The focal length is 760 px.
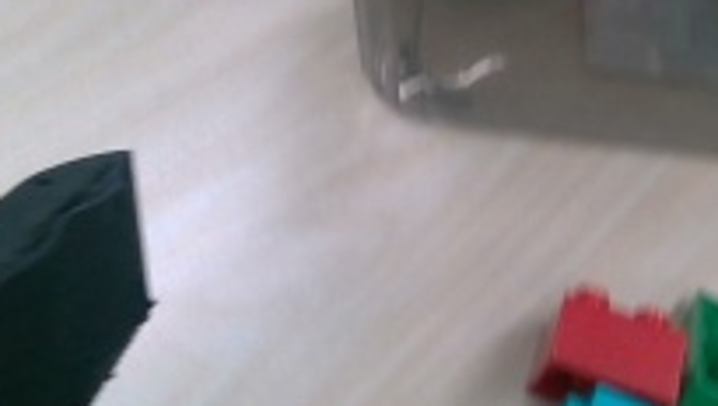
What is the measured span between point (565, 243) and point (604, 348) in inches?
2.03

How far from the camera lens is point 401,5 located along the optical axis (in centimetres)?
19.4

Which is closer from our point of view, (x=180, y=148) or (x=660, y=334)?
(x=660, y=334)

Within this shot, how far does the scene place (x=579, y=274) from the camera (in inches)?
8.84

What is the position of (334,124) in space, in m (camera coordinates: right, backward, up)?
(-0.008, -0.249, 0.026)

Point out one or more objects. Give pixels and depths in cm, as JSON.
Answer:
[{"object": "red brick", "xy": [614, 348], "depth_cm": 18.3}]

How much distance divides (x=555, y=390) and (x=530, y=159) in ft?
0.250

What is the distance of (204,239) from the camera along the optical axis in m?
0.230

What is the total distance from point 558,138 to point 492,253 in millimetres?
48

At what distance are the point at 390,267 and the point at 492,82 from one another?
0.062m

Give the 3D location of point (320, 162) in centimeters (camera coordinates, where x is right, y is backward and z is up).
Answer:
(-1.2, -24.2, 1.3)

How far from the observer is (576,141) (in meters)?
0.246

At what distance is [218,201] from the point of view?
0.236m

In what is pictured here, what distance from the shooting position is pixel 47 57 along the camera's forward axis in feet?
0.856

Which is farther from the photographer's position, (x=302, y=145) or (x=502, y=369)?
(x=302, y=145)

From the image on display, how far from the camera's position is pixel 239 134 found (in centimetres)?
24.7

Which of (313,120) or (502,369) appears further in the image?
(313,120)

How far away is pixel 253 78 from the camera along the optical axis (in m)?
0.257
